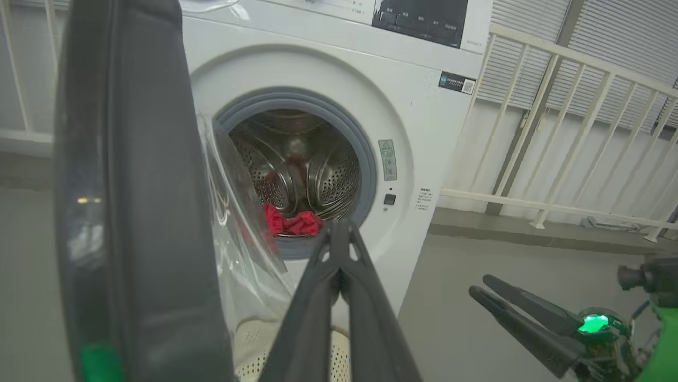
distance camera to pixel (280, 76)	1.3 feet
camera range to pixel (487, 251)	4.7 feet
pixel (440, 208) camera distance	5.8 feet
viewer distance to pixel (442, 277)	3.7 feet
pixel (608, 251) depth value	5.4 feet
pixel (487, 251) / pixel (533, 27) distance	4.1 feet
estimated depth of pixel (545, 116)	4.9 feet
pixel (533, 27) camera distance	4.4 feet
